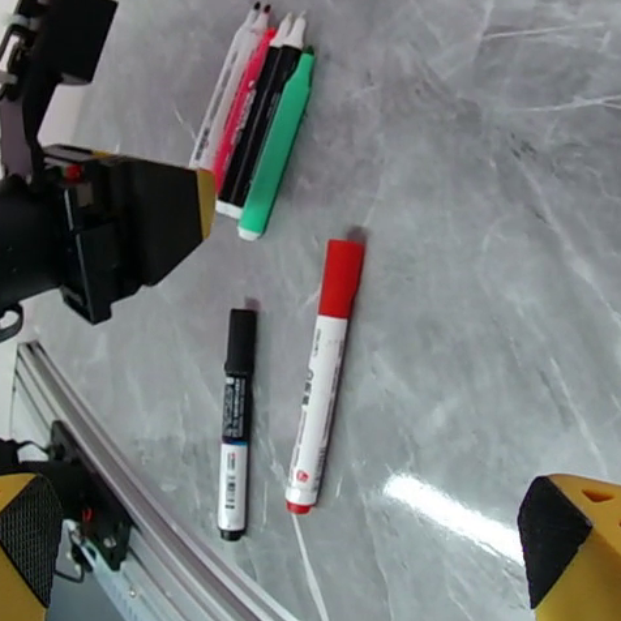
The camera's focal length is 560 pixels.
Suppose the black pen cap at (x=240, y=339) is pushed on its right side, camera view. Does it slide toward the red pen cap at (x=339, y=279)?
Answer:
no
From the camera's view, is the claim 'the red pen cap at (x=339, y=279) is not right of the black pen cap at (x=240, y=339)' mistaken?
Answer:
yes
